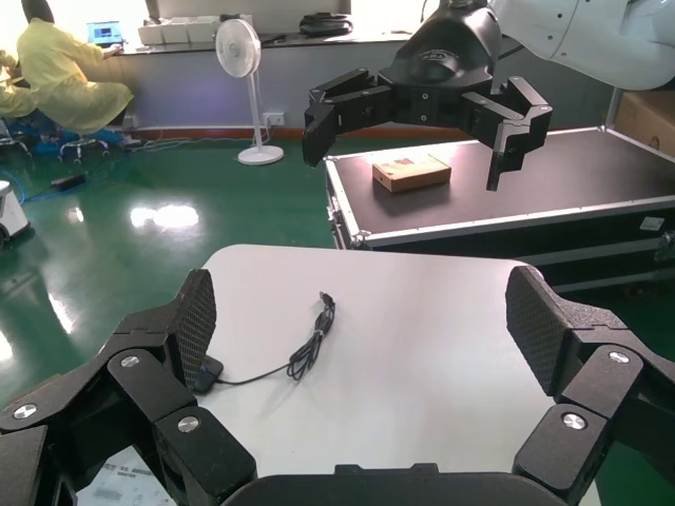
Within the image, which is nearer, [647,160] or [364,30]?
[647,160]

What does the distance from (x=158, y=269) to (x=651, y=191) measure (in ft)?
6.902

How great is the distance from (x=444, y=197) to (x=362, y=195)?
28.9 cm

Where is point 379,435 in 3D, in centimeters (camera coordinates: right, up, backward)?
(4.7, -20.6, -51.3)

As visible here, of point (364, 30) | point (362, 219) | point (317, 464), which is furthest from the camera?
point (364, 30)

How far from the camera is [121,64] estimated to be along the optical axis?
3.502 meters

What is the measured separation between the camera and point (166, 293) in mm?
2041

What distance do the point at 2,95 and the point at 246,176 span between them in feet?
5.606

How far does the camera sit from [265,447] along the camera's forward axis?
1.658ft

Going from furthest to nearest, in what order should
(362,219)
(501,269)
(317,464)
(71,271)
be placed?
1. (71,271)
2. (362,219)
3. (501,269)
4. (317,464)

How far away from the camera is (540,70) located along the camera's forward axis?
10.398 ft

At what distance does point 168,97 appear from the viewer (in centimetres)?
363.0

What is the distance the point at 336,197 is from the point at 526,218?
0.642 m

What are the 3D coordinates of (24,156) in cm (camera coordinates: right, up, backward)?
(-237.7, 73.4, -343.0)

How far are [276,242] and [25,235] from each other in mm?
1366

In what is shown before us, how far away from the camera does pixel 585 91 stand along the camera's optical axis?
3222mm

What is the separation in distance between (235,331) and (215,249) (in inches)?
69.67

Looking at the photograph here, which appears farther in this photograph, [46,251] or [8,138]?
[8,138]

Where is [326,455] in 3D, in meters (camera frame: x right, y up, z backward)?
(-0.012, -0.221, -0.495)

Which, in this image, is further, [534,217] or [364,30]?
[364,30]

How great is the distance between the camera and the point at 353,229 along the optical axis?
4.751 feet

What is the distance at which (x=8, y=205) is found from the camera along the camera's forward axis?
7.837 ft

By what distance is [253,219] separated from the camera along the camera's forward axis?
8.685ft
